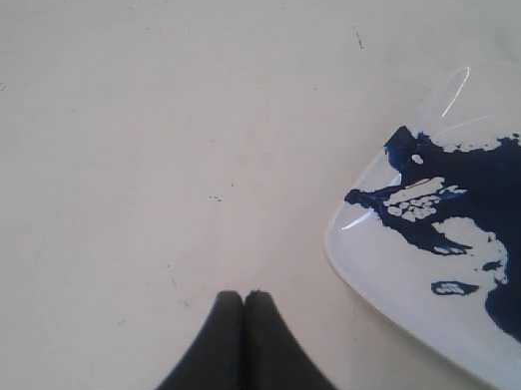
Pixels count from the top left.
Input: Still short of the paint-smeared plate @ (444, 233) after the jaws advance 7 centimeters straight ahead?
Output: yes
Input: How far sideways must you move the gripper to be aligned with the paint-smeared plate @ (444, 233)? Answer in cm. Answer in a sentence.
Output: Centering the tool tip on the paint-smeared plate @ (444, 233) calls for a sideways translation of 11.7 centimeters to the right.
